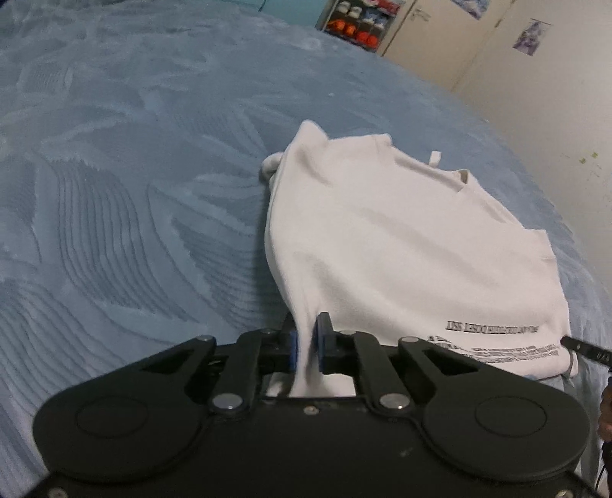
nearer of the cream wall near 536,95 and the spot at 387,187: the spot at 387,187
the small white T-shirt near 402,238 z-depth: 25 cm
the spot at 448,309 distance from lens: 22 cm
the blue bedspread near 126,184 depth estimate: 19 cm
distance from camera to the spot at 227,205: 22 cm
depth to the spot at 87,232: 16 cm
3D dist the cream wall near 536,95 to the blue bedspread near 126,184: 228 cm
